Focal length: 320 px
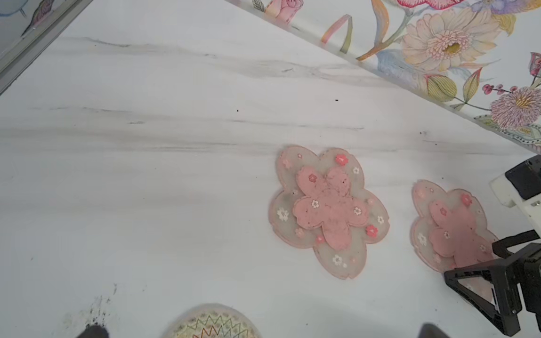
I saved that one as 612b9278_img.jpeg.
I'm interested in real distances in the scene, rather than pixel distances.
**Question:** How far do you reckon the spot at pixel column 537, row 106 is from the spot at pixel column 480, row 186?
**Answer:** 22.3 cm

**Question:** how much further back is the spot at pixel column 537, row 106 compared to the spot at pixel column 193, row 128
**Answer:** 21.6 cm

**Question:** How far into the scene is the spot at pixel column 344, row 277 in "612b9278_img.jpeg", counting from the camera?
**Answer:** 33.9 cm

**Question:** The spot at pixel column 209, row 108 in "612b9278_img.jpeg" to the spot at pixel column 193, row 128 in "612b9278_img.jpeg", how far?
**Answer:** 3.5 cm

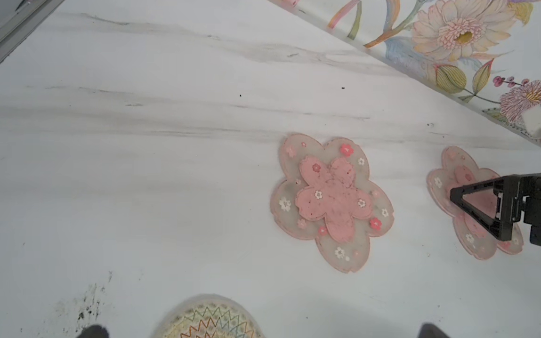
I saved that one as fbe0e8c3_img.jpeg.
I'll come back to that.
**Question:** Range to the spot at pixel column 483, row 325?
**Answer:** 36.1 cm

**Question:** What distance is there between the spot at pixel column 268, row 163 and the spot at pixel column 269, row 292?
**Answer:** 12.5 cm

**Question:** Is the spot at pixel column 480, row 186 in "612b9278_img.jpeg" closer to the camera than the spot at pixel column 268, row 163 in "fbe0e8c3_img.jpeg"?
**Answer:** no

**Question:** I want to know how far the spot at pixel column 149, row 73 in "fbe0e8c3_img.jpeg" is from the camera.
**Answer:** 34.8 cm

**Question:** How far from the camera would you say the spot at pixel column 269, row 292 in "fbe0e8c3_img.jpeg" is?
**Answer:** 29.5 cm

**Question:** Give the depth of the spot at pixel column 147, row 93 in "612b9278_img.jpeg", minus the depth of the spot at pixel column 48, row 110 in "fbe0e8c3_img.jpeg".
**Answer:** 7.1 cm

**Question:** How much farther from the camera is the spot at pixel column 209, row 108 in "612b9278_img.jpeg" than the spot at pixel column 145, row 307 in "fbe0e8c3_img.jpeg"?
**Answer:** 12.8 cm

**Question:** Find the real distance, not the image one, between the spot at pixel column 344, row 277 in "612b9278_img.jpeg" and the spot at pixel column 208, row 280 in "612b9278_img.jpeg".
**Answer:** 14.4 cm

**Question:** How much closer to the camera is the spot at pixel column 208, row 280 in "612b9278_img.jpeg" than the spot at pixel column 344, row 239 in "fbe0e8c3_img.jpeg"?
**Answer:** 5.3 cm

